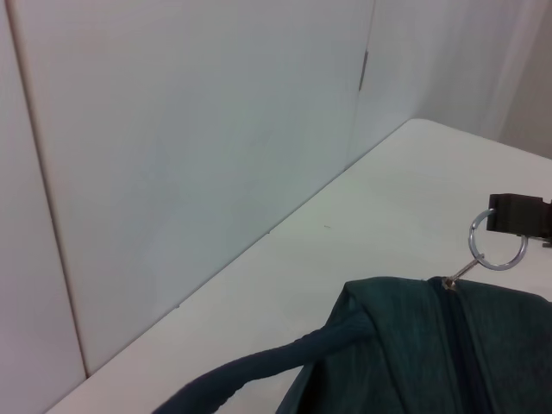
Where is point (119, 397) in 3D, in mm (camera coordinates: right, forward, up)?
(-107, 374, -132)

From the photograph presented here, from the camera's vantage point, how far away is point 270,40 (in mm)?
398

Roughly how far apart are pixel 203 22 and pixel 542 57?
1.332 metres

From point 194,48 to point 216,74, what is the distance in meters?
0.031

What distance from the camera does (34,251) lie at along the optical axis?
0.975 ft

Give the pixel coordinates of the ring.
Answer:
(498, 246)

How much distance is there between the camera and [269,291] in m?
0.470

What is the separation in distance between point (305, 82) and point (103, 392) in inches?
11.83

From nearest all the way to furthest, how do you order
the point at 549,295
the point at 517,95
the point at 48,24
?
the point at 48,24 → the point at 549,295 → the point at 517,95

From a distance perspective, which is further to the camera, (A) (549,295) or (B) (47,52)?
(A) (549,295)

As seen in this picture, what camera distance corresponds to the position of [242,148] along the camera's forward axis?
429 mm

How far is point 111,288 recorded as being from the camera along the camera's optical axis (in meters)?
0.365

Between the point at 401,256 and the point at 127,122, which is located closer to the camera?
the point at 127,122

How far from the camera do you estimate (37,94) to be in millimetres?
259

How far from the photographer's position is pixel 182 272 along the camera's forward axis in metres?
0.433

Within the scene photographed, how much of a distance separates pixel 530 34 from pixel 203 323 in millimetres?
1185

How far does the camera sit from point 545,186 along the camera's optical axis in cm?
65.5

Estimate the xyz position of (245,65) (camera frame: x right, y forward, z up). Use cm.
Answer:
(-1.8, 38.6, 10.5)
